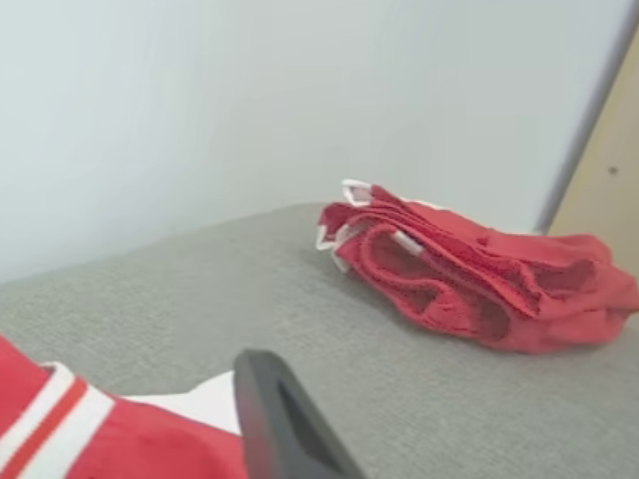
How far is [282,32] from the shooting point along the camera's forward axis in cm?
72.2

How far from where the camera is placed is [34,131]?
1.746 ft

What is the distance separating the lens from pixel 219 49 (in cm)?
66.5

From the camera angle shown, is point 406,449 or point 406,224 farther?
point 406,224

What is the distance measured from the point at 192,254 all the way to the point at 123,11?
210 mm

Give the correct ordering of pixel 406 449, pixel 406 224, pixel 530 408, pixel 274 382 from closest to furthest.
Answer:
pixel 274 382 < pixel 406 449 < pixel 530 408 < pixel 406 224

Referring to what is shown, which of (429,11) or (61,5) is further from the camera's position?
(429,11)

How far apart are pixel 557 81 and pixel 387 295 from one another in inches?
35.00

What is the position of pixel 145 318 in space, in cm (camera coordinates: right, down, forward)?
(-8.8, 4.1, 38.3)

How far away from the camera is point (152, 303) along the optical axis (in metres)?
0.402

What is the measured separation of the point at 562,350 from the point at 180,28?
0.373 meters

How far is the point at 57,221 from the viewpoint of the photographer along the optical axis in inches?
22.83

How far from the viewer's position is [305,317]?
1.405ft

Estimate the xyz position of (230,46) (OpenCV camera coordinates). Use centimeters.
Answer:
(-7.7, -16.7, 67.3)

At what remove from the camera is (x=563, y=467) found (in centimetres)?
35.9

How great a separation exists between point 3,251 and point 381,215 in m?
0.287

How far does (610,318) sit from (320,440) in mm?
405

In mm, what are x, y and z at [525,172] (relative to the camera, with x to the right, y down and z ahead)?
(303, -95, 1296)

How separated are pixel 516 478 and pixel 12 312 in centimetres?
24.7

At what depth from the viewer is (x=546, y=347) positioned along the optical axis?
446 mm

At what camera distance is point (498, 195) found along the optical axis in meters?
1.246

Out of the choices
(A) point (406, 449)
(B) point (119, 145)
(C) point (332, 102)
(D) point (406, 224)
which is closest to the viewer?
(A) point (406, 449)

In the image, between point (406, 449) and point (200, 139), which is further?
point (200, 139)
